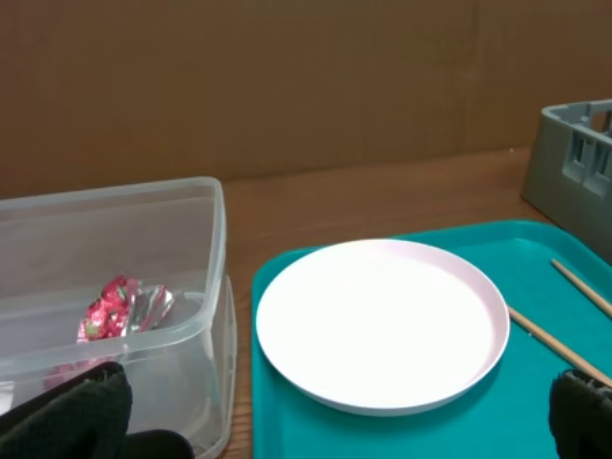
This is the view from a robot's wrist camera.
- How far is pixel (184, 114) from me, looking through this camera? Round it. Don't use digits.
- Twenty-two inches
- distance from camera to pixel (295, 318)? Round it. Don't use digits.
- Thirteen inches
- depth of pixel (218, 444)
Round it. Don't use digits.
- Ten inches
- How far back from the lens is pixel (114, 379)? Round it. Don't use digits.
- Four inches
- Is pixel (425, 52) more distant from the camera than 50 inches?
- Nope
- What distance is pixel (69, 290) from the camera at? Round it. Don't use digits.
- Fifteen inches
